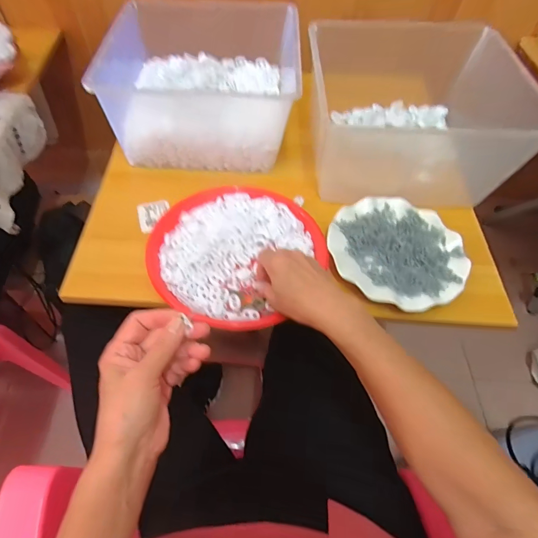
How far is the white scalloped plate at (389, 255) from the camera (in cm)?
50.2
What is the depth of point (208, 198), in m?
0.486
